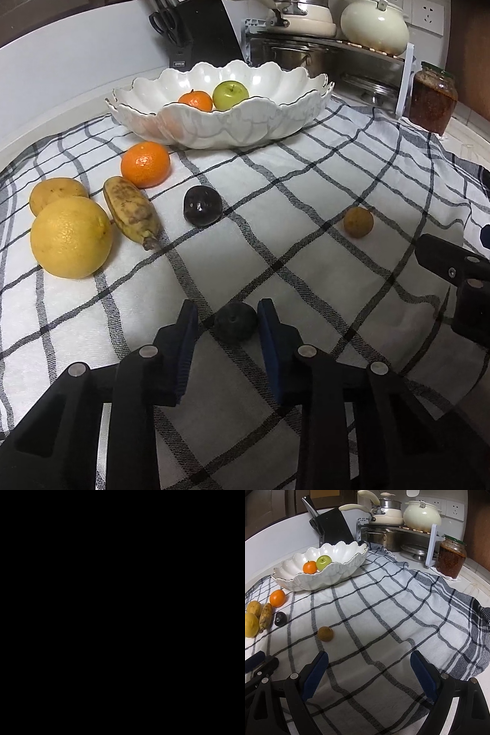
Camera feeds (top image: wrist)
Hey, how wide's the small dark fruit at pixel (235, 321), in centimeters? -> 2.4 centimeters
